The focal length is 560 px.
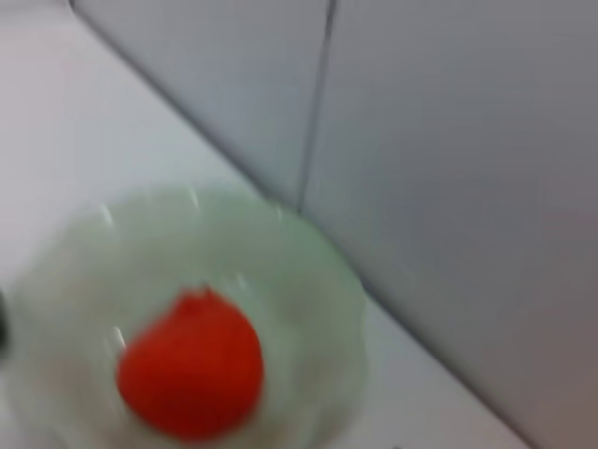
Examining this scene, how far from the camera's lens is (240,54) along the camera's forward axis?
0.46 meters

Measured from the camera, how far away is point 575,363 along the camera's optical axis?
345mm

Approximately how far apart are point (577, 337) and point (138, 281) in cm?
28.7

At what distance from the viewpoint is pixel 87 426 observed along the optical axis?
1.092ft

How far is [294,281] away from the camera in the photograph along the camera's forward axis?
40.5cm

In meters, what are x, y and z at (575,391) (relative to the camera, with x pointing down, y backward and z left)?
(0.102, -0.353, -0.167)

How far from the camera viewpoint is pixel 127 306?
38.9cm

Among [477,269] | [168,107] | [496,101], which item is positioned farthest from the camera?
[168,107]

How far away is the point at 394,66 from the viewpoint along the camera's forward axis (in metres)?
0.35

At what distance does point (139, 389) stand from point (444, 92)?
0.24 m

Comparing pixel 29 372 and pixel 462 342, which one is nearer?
pixel 29 372

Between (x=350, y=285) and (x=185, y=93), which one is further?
(x=185, y=93)

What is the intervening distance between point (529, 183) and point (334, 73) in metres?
0.15

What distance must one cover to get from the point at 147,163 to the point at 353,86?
211 millimetres

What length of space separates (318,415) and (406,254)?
0.432ft

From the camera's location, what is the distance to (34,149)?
0.49m

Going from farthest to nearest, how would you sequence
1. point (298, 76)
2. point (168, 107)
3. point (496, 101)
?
point (168, 107) > point (298, 76) > point (496, 101)

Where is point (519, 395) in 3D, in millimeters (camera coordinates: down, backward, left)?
(115, -388, -145)

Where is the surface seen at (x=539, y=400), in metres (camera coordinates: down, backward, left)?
(0.115, -0.377, -0.154)

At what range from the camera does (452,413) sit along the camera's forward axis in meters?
0.38

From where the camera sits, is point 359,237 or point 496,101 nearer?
point 496,101

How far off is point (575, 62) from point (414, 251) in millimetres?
173

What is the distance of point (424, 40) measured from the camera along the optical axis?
12.94 inches
